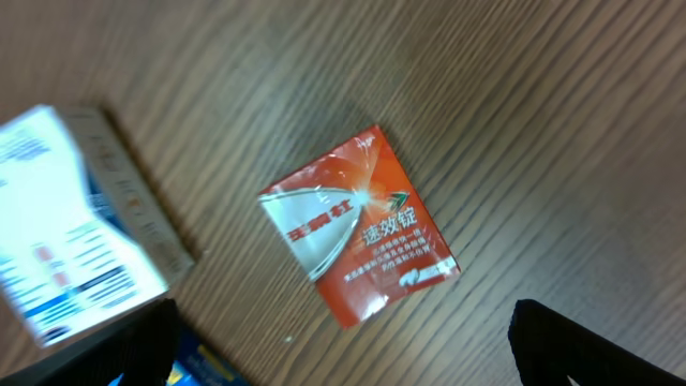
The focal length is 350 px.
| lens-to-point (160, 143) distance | 19.8 cm |
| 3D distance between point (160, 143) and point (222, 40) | 6.8 cm |
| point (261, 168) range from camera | 19.9 cm |
